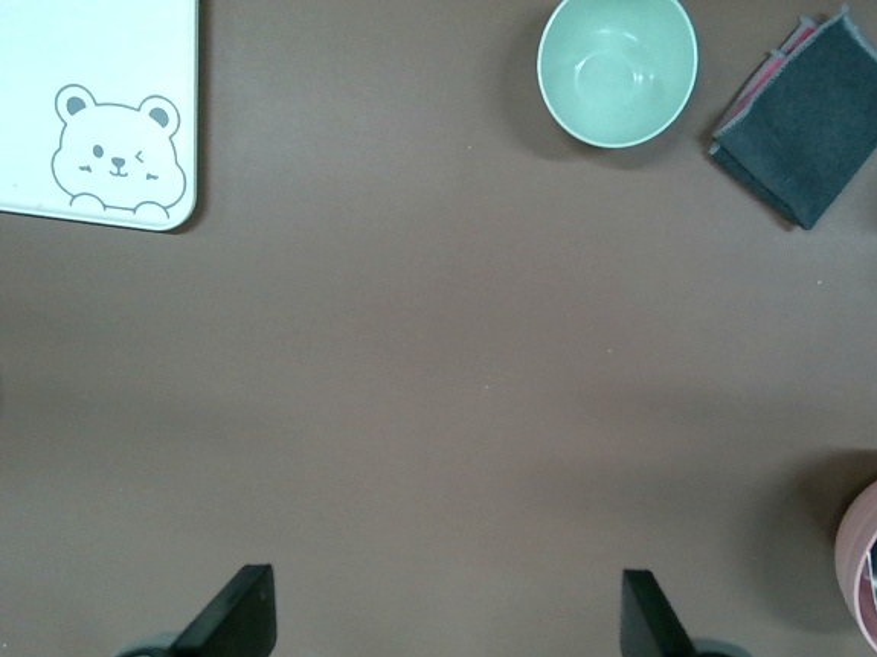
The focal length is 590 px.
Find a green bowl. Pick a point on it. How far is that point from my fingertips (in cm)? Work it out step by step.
Where the fingertips would meet: pixel (453, 583), depth ≈ 16.4 cm
Green bowl: pixel (618, 60), depth ≈ 47.6 cm
Forward = object depth - fingertip depth = 47.6 - 16.4 = 31.2 cm
Right of the fingertips ≈ 11.3 cm
Down from the fingertips ≈ -31.0 cm
Total distance = sqrt(forward^2 + right^2 + down^2) = sqrt(31.2^2 + 11.3^2 + (-31.0)^2) = 45.4 cm
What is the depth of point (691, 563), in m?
0.590
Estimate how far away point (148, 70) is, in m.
0.488
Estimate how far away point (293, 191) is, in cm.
51.3
